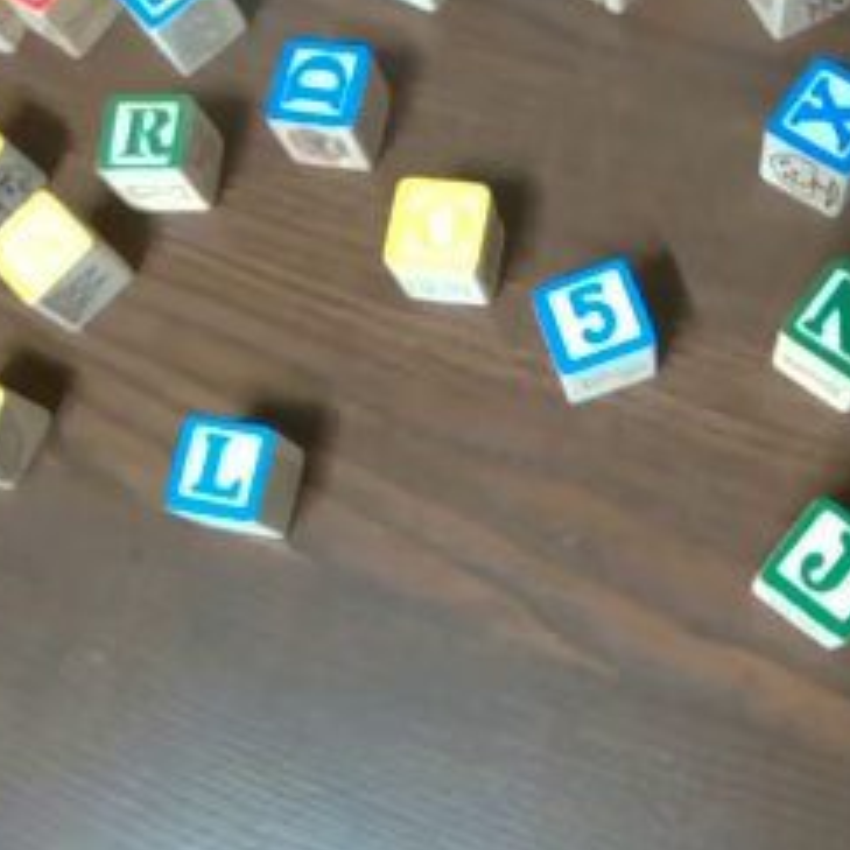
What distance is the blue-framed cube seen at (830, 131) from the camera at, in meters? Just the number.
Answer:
0.341
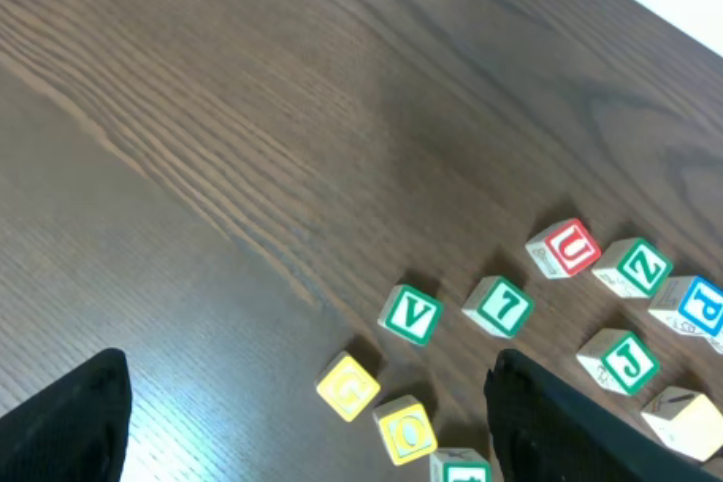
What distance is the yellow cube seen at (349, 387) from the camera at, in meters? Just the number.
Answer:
0.325
